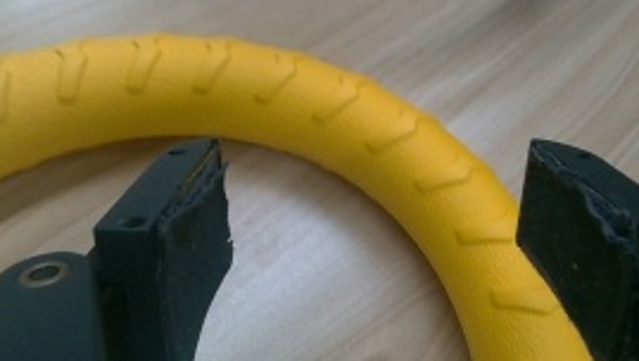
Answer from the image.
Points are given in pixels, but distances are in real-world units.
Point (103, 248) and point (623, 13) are 0.34 m apart.
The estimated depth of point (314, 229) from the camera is 0.21 m.
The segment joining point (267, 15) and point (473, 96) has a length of 0.12 m.
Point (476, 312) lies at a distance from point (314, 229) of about 0.07 m.
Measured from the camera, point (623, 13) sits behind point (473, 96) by 0.05 m.
